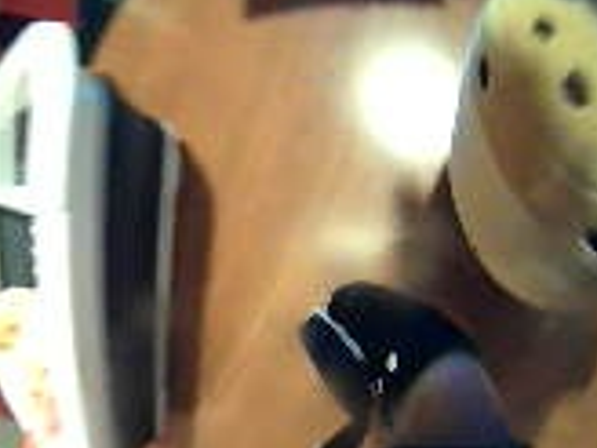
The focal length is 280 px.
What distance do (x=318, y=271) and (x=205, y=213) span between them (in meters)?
0.094

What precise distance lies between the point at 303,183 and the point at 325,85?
0.064m

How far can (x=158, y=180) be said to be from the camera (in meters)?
0.181

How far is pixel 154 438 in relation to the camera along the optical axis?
0.190 metres

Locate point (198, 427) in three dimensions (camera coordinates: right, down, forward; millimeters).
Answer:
(-83, 193, 211)

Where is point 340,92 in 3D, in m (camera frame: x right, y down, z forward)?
(0.029, -0.080, 0.172)

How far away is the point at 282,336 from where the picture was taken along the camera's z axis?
186 millimetres

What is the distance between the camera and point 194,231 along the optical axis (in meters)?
0.210

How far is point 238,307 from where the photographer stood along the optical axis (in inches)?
7.81

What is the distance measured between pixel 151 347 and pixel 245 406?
91 mm

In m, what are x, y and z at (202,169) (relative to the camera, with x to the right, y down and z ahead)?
(-0.071, -0.043, 0.205)

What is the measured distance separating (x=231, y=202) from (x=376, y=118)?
11.0 cm

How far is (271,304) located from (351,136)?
0.119 meters

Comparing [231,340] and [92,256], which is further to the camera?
[231,340]

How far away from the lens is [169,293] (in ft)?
0.725

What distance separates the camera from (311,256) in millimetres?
181

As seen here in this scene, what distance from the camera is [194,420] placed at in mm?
213

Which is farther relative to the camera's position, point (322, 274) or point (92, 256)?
point (322, 274)

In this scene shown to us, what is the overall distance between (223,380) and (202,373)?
2.3cm

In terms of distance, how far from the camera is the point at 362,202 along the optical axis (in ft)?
0.560

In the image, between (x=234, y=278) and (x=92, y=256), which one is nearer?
(x=92, y=256)
